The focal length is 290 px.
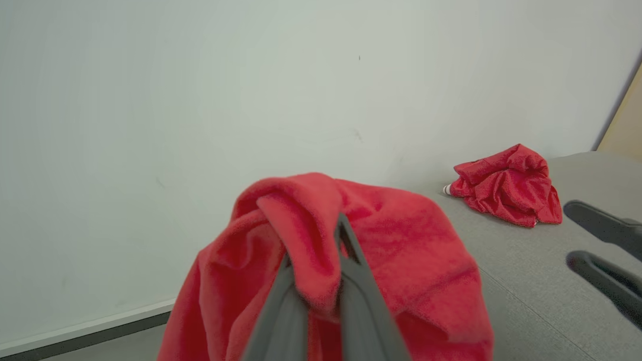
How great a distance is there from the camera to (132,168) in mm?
506

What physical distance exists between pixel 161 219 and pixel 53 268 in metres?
0.212

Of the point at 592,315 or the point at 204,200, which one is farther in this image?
the point at 204,200

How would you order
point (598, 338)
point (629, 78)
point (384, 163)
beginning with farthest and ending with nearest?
point (629, 78)
point (384, 163)
point (598, 338)

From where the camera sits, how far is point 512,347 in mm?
405

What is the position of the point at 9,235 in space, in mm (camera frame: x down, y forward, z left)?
(91, 453, 529)

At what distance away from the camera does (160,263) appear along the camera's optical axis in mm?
606

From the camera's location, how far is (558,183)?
2.249ft

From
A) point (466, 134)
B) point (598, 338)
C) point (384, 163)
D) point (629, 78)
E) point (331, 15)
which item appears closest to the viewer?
point (598, 338)

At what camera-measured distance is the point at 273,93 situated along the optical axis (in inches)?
22.42

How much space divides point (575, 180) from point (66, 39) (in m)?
1.075

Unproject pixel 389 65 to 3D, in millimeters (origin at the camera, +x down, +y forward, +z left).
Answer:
(-257, 664, -153)

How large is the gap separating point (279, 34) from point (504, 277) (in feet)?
1.847

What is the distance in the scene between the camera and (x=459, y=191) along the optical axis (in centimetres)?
60.9

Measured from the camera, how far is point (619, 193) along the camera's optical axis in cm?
67.2

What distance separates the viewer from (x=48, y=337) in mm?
544

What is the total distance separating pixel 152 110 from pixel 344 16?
1.288 feet

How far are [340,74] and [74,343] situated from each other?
82.1cm

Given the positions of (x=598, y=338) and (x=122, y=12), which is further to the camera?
(x=122, y=12)

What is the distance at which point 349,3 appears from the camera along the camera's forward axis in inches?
22.22

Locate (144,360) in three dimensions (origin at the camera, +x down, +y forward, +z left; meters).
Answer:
(0.395, 0.589, 0.386)

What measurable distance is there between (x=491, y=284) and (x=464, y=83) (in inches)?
21.91

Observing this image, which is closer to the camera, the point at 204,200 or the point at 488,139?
the point at 204,200
